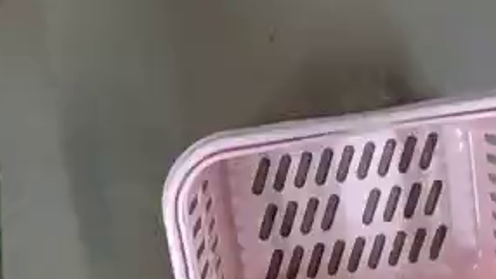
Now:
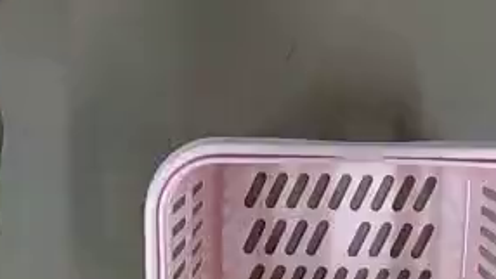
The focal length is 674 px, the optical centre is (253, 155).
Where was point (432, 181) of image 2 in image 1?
[433, 137]
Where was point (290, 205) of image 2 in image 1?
[298, 185]
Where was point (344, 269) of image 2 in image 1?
[361, 238]
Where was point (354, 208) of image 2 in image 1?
[361, 177]
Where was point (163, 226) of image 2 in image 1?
[185, 231]
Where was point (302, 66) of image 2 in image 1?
[287, 46]
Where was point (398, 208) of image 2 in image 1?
[404, 170]
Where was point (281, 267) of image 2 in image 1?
[300, 248]
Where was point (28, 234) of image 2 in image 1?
[42, 261]
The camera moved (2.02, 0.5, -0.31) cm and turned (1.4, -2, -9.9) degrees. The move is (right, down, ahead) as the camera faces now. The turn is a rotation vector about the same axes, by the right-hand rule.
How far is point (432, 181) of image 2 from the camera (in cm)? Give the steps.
Same point in image 1: (433, 137)
Lens distortion: small
Without the rotation = (433, 137) rotated by (-1.4, 2, 9.9) degrees = (457, 187)
Shift in x = 457 - 432 = 25 px
Pixels from centre = 457 - 253 = 204 px
Depth = (focal length × move right - pixels from centre × move ahead) / shift = (674 × 2.02 - 204 × (-0.31)) / 25 = (1361.48 - (-63.24)) / 25 = 1424.72 / 25 = 57.0 cm
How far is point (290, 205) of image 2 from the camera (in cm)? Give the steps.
Same point in image 1: (298, 185)
Lens distortion: small
Without the rotation = (298, 185) rotated by (-1.4, 2, 9.9) degrees = (314, 211)
Shift in x = 314 - 290 = 24 px
Pixels from centre = 314 - 253 = 61 px
Depth = (focal length × move right - pixels from centre × move ahead) / shift = (674 × 2.02 - 61 × (-0.31)) / 24 = (1361.48 - (-18.91)) / 24 = 1380.39 / 24 = 57.5 cm
